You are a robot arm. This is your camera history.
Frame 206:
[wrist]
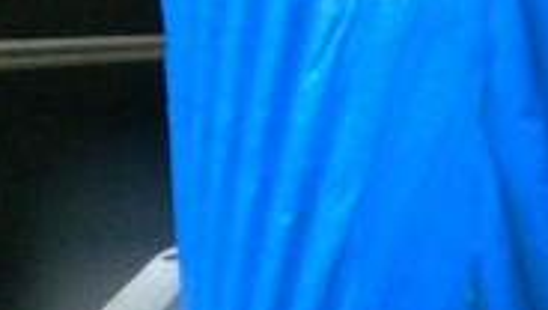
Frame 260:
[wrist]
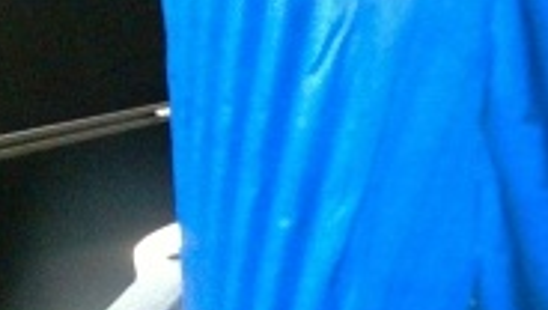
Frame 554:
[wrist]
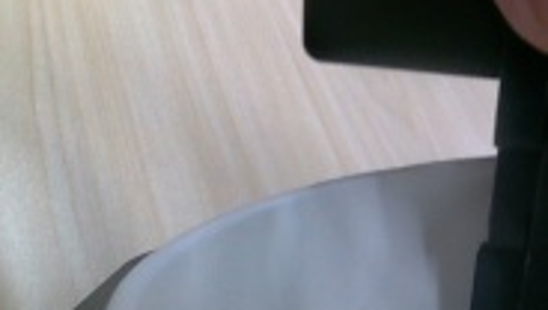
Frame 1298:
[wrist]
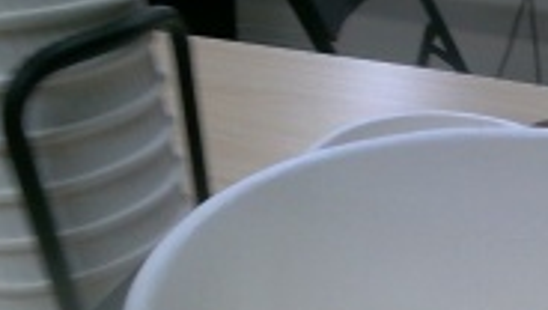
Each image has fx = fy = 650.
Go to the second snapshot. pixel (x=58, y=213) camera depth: 1.34m
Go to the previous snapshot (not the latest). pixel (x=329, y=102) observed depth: 0.28m
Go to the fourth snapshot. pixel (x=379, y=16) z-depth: 1.74m
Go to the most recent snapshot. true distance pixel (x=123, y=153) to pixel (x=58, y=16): 0.04m
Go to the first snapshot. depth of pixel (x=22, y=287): 1.23m
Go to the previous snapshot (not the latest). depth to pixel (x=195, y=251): 0.09m
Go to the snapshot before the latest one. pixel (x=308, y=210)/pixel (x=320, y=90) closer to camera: pixel (x=308, y=210)
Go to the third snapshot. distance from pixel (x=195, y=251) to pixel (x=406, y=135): 0.22m
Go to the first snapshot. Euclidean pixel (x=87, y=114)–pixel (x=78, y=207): 0.17m
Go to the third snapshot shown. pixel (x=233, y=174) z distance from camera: 0.21m
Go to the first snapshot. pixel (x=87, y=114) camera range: 1.26m
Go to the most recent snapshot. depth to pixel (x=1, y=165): 0.18m
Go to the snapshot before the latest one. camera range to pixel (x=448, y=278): 0.12m
